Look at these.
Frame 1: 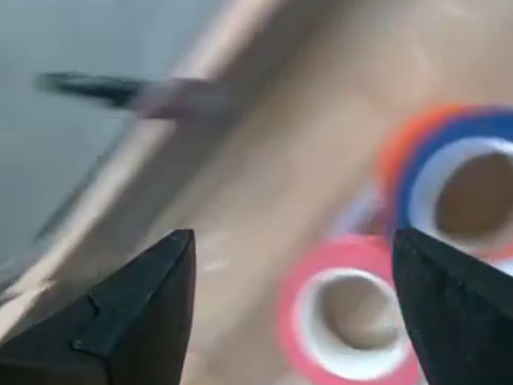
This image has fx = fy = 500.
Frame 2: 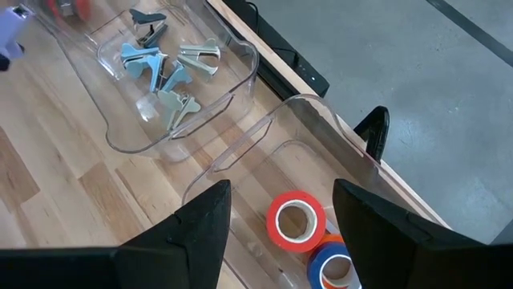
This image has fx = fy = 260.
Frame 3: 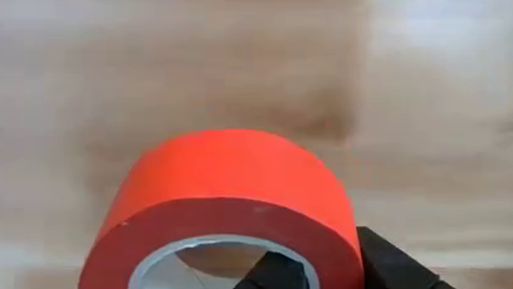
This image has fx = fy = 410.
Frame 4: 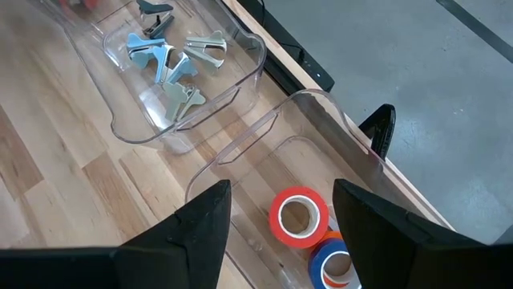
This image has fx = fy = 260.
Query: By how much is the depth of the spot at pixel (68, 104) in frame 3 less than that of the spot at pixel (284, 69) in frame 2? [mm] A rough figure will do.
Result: 243 mm
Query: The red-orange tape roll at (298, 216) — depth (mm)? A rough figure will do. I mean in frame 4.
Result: About 311 mm
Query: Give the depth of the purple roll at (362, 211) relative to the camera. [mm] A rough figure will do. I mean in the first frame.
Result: About 218 mm
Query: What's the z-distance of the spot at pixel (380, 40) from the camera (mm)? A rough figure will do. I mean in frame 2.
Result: About 1350 mm
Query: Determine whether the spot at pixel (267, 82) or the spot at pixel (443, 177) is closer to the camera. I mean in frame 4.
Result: The spot at pixel (267, 82)
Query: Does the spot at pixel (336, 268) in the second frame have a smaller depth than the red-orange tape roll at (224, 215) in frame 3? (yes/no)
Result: No
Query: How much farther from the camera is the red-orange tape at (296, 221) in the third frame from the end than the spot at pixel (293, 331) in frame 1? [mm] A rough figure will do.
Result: 100 mm
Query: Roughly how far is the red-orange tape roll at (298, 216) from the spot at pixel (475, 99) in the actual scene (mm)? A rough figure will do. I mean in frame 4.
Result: About 1391 mm
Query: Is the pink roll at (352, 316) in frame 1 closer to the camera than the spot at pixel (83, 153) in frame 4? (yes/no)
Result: Yes
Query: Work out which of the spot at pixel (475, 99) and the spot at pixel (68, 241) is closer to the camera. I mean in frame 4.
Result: The spot at pixel (68, 241)
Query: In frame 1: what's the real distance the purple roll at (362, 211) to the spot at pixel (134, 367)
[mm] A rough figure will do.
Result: About 163 mm
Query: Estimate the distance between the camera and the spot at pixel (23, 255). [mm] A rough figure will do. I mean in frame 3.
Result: About 124 mm
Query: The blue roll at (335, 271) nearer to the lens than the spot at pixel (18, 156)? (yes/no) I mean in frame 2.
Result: Yes
